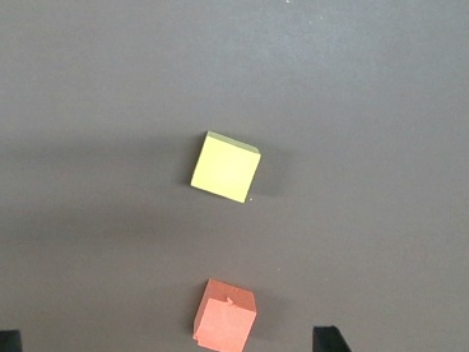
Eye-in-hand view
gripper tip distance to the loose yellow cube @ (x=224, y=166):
38.5 cm
